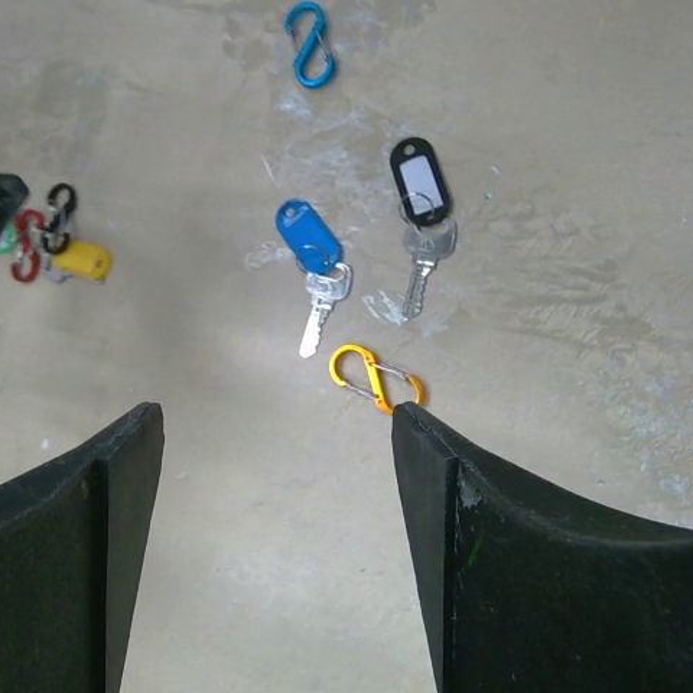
Question: From the viewpoint of someone looking back toward the camera, is the red hook near (x=29, y=251) right of the blue tag near (x=305, y=231)?
Options: yes | no
Answer: yes

Question: Measuring each object's horizontal distance from the right edge of the image, which is farther, the blue hook near (x=315, y=39) or the red hook near (x=29, y=251)?
Options: the blue hook | the red hook
Answer: the red hook

